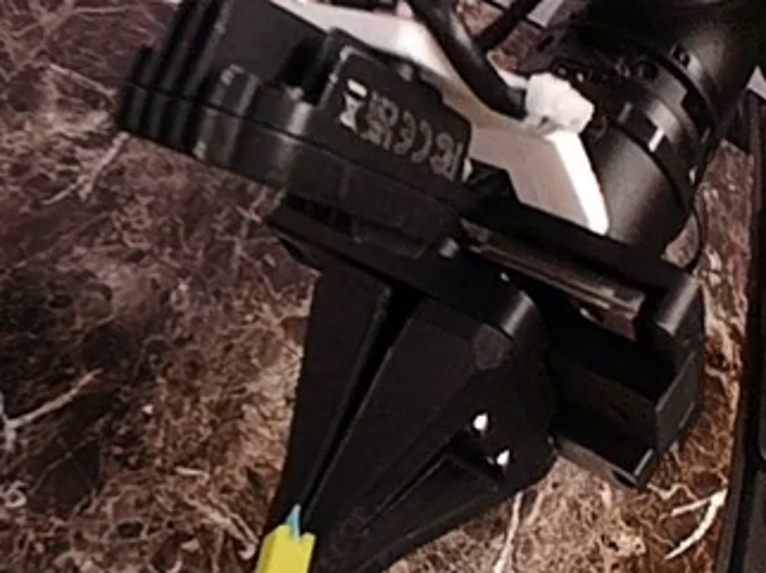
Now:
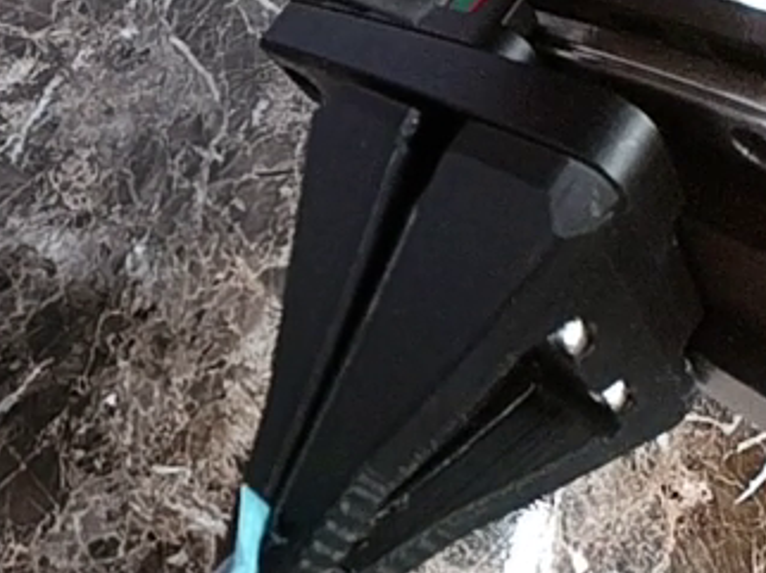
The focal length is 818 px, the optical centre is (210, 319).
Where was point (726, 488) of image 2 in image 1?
[658, 545]
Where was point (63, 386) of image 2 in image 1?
[108, 393]
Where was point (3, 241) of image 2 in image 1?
[69, 265]
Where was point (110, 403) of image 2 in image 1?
[147, 411]
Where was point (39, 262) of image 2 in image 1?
[98, 287]
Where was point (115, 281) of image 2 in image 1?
[160, 311]
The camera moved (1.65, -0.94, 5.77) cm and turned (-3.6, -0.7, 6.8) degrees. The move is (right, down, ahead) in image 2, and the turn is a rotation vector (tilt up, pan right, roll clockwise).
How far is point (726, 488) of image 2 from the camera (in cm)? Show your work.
In image 1: (658, 545)
Lens distortion: too large to triangulate
Depth by eye: about 28.5 cm
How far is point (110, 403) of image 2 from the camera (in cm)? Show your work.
In image 1: (147, 411)
Lens distortion: small
Corrected for the turn = (147, 411) rotated by (3.6, 0.7, -6.8) degrees = (166, 365)
Disparity in x = 166 - 110 = 56 px
Pixels from centre = 166 - 210 = -44 px
Depth = (focal length * move right - pixels from centre * move ahead) / disparity = (818 * 1.65 - (-44) * 5.77) / 56 = (1349.7 - (-253.88)) / 56 = 1603.58 / 56 = 28.6 cm
